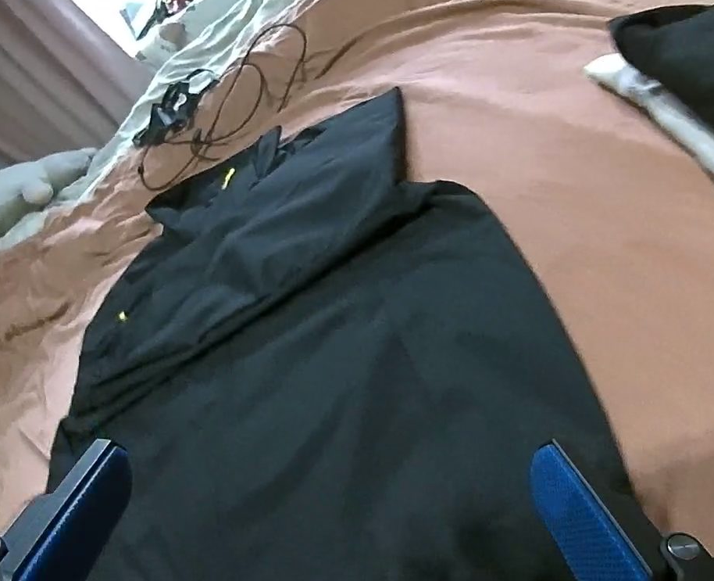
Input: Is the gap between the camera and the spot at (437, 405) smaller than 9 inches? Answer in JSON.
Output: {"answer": false}
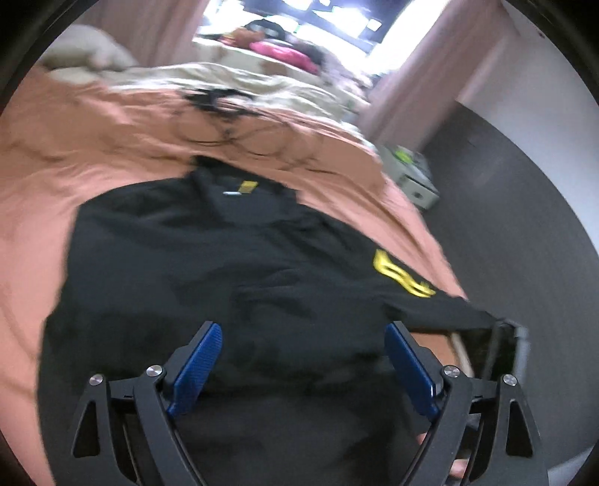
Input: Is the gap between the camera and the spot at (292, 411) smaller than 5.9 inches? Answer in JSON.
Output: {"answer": false}
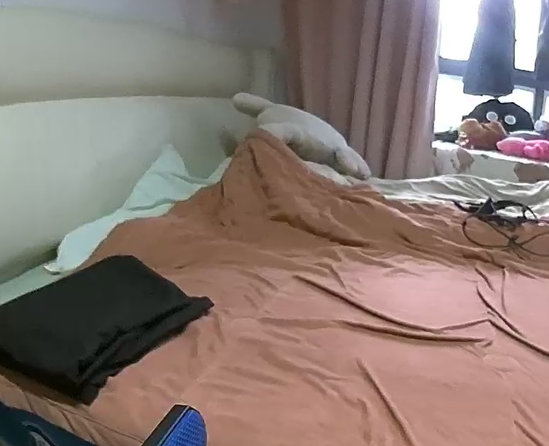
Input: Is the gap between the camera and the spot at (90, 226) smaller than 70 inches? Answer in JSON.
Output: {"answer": true}
